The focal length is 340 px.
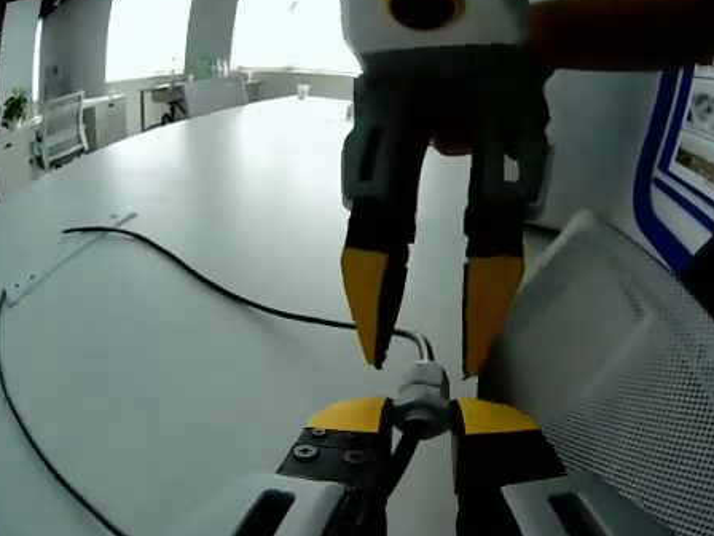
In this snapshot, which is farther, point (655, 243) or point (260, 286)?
point (655, 243)

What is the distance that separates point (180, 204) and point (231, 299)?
0.964ft

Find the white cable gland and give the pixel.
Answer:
[418, 396]

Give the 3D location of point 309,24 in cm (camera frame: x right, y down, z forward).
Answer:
(-49.6, -200.4, 228.6)

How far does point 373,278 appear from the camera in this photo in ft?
0.447

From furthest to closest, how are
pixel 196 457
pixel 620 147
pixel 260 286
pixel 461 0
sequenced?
pixel 620 147
pixel 260 286
pixel 196 457
pixel 461 0

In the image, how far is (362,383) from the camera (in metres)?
0.284

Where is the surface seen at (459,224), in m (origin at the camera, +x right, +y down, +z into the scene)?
(0.177, -0.076, 0.560)

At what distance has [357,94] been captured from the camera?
0.485ft

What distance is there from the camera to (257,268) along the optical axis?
1.352 ft

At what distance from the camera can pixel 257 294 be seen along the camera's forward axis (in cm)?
37.4

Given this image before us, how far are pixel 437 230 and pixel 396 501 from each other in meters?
0.419

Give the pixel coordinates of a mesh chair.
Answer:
(654, 390)

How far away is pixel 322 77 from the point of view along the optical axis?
2.431m

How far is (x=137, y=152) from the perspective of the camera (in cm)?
81.5

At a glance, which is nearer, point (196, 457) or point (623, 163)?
point (196, 457)

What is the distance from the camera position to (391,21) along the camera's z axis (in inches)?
3.96

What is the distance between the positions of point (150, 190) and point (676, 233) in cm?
213.6

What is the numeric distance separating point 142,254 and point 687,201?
80.77 inches
